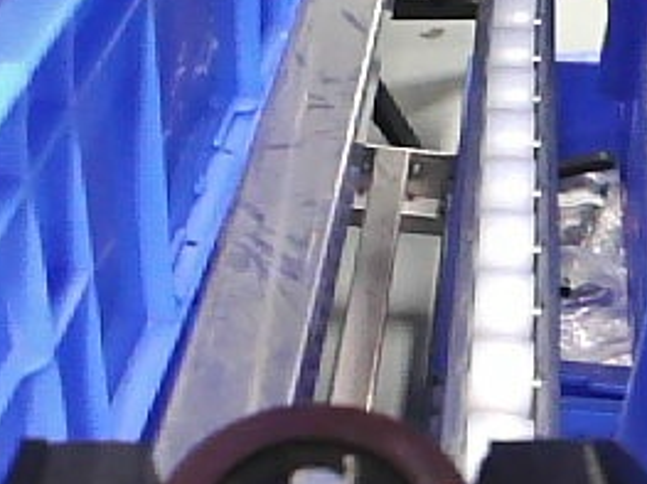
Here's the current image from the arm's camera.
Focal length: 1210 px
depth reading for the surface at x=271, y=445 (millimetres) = 106
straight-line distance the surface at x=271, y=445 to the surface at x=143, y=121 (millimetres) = 233
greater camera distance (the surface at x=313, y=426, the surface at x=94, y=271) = surface at x=94, y=271
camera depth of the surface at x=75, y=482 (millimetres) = 102
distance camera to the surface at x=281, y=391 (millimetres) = 372
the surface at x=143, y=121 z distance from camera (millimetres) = 329
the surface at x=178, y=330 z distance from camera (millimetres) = 380
